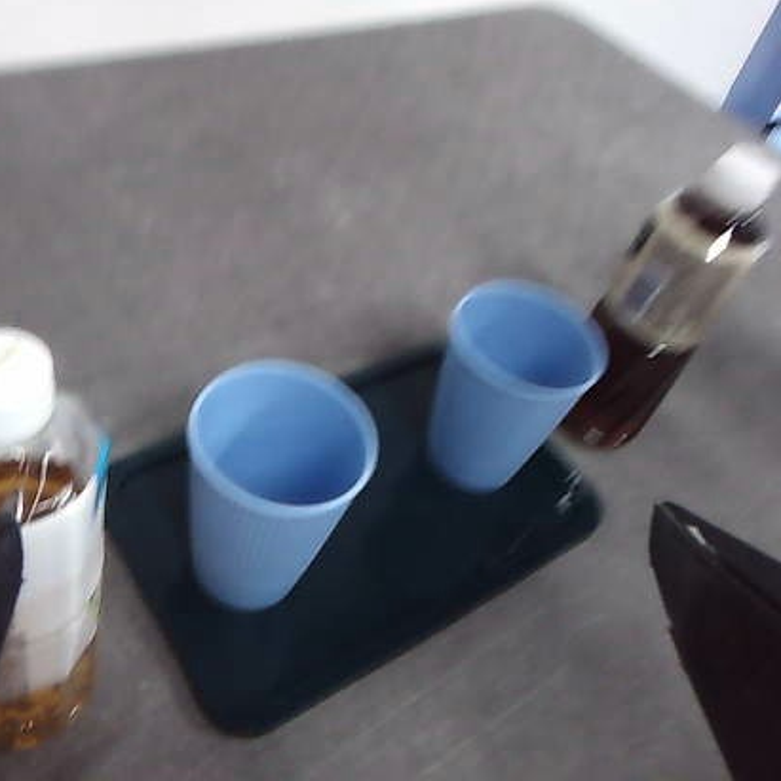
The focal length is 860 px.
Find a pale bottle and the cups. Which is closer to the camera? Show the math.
Pale bottle: pixel (59, 578), depth ≈ 27.9 cm
Cups: pixel (276, 477), depth ≈ 44.5 cm
Compare the depths: 27.9 < 44.5
Closer: pale bottle
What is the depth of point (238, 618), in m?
0.43
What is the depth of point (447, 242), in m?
0.71
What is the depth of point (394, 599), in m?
0.46
